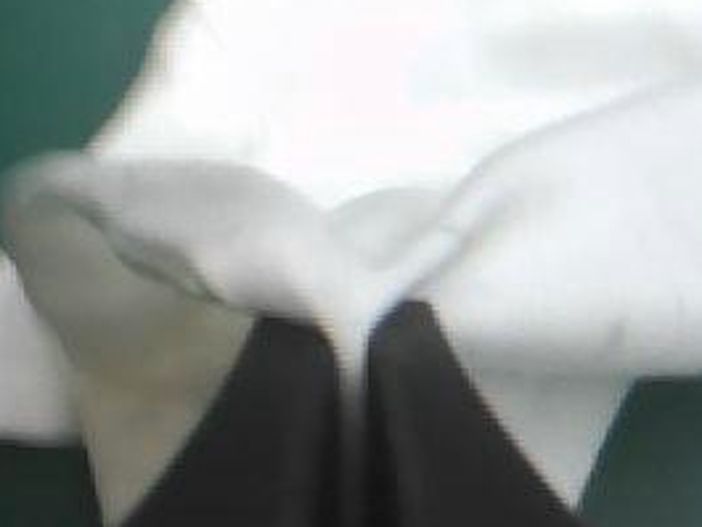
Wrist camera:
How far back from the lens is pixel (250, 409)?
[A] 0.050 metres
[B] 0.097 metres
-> B
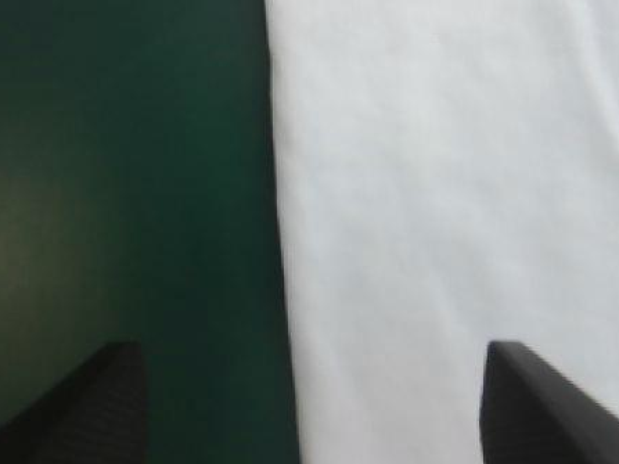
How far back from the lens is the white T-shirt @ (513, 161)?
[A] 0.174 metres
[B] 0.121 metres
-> A
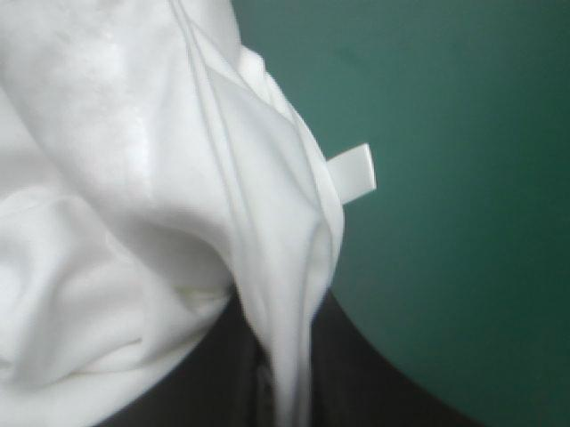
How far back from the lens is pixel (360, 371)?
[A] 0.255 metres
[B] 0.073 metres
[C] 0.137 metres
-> B
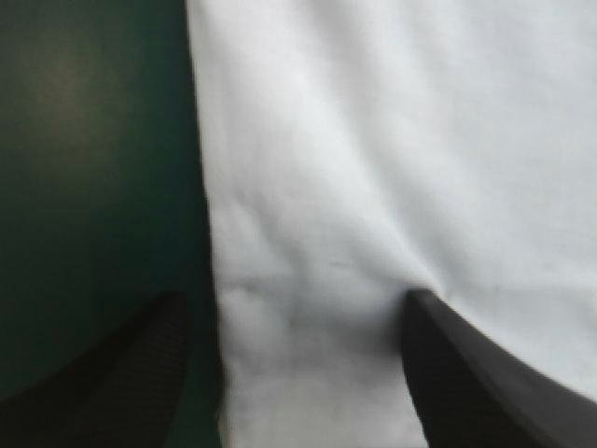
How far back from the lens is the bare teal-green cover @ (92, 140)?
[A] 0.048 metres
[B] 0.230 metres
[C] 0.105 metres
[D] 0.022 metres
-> C
